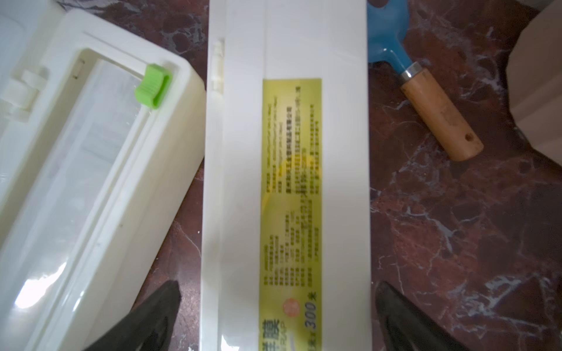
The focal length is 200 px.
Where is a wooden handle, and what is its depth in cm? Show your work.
Position in the image: (447, 125)
Edge pixels: (412, 77), (471, 157)
Apparent span = √((471 - 412)² + (157 - 77)²) = 99 px
Physical span ≈ 7.8 cm
Distance from the camera = focal length · physical span / apparent span = 200 · 7.8 / 99 = 15.8 cm
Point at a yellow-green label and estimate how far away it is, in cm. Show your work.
Position in the image: (291, 134)
Edge pixels: (260, 214), (321, 214)
Apparent span = 321 - 260 = 61 px
Physical span ≈ 3.0 cm
Distance from the camera = focal length · physical span / apparent span = 200 · 3.0 / 61 = 9.8 cm
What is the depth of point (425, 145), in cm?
18.4
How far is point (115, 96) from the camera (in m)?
0.124
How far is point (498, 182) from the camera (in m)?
0.179
